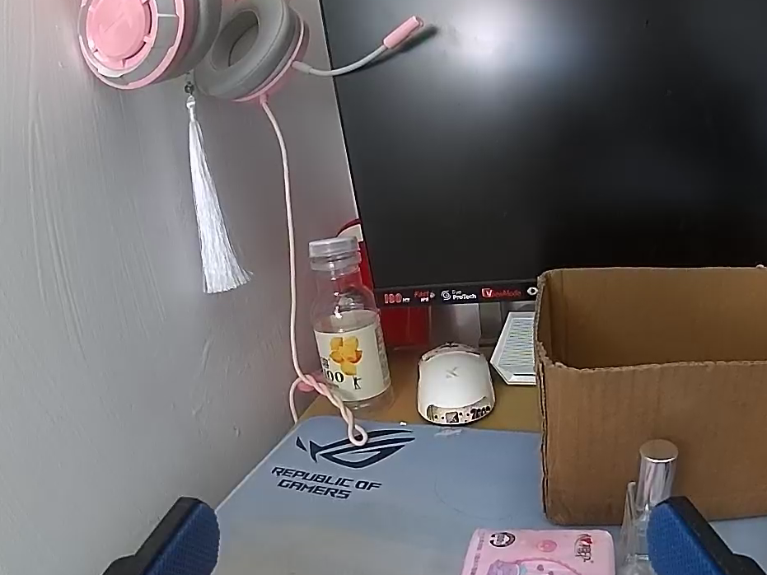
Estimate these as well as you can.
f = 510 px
<question>Quick one: the small bottle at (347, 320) narrower than 3.6 centimeters?</question>
<answer>no</answer>
<question>When the white mouse is the comparison point, does the large black monitor sit farther from the camera or closer to it?</question>
<answer>closer</answer>
<question>Pretend the robot grabs the large black monitor and brings it to the white mouse. Does the gripper carry it left or right in the frame?</question>
<answer>left</answer>
<question>Up or down in the image: which way must the large black monitor move to reach the small bottle?</question>
<answer>down</answer>
<question>Picture-wise, does getting the large black monitor to the white mouse require moving it down or up?</question>
<answer>down</answer>
<question>When the small bottle is moved to the large black monitor, does it go right or left in the photo?</question>
<answer>right</answer>
<question>So the gripper opens to 4 centimeters. Is the white mouse too wide for it?</question>
<answer>yes</answer>
<question>which direction in depth does the small bottle travel to get to the large black monitor: farther from the camera or closer to it?</question>
<answer>closer</answer>
